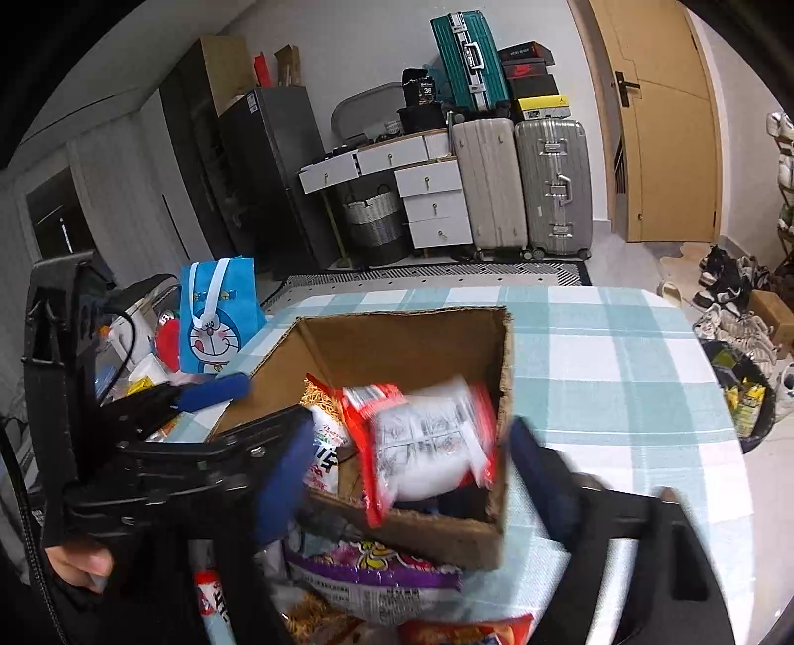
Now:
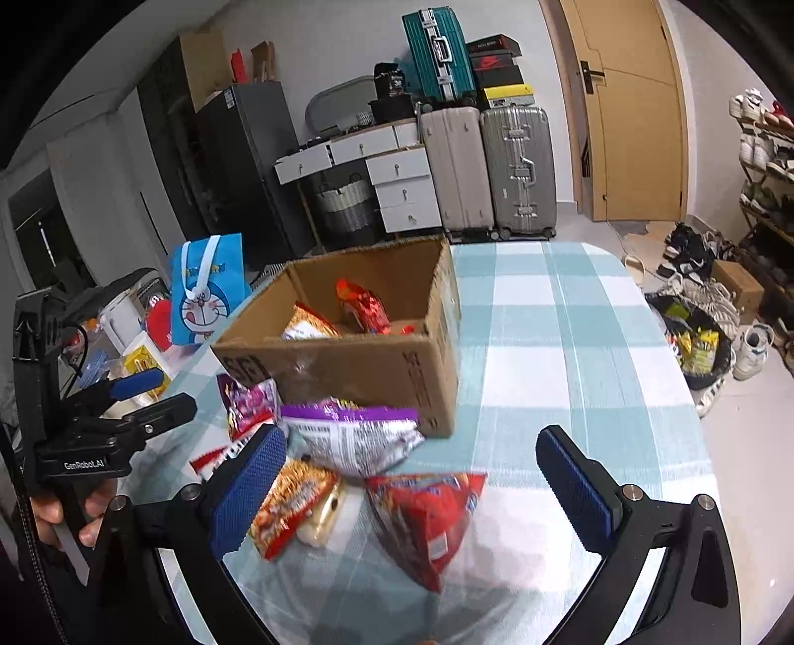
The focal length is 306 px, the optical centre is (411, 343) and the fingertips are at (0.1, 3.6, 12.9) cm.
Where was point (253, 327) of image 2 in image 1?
[259, 398]
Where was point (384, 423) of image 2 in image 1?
[418, 591]
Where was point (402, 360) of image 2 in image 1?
[456, 543]
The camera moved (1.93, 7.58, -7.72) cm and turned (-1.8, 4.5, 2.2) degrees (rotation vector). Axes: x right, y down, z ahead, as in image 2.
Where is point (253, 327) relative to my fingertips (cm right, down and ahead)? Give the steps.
Match in image 1: (259, 398)
Lens distortion: too large to triangulate
Depth by eye ≈ 31.0 cm
Right of the camera ≈ -17.7 cm
Down from the camera ≈ -1.8 cm
From the fingertips = (right, down, depth) - fingertips = (-17.7, -1.8, 31.0) - (0.1, 3.6, 12.9) = (-17.8, -5.4, 18.1) cm
Would the fingertips close on that exact spot? no
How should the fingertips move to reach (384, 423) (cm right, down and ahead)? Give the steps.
Match in image 1: (418, 591)
Lens distortion: too large to triangulate
Depth by eye ≈ 20.5 cm
Right of the camera ≈ -1.9 cm
Down from the camera ≈ 5.6 cm
From the fingertips = (right, down, depth) - fingertips = (-1.9, 5.6, 20.5) - (0.1, 3.6, 12.9) = (-2.0, 2.0, 7.6) cm
Would the fingertips close on that exact spot? no
